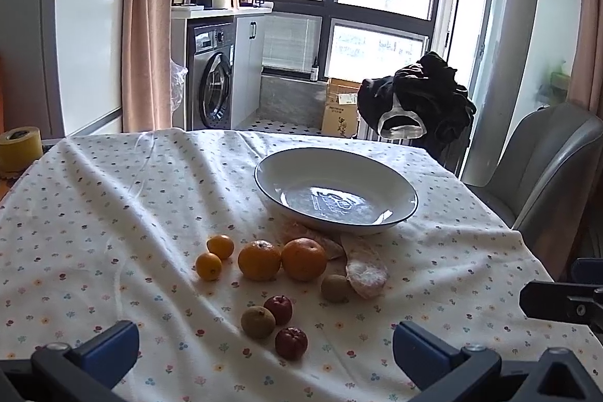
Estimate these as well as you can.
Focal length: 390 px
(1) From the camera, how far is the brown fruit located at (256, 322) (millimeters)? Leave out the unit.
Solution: 298
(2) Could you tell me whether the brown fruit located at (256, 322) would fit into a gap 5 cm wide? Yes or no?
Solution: yes
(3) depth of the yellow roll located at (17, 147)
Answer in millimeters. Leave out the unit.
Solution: 503
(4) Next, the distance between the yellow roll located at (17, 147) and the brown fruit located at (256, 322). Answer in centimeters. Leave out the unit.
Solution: 48.0
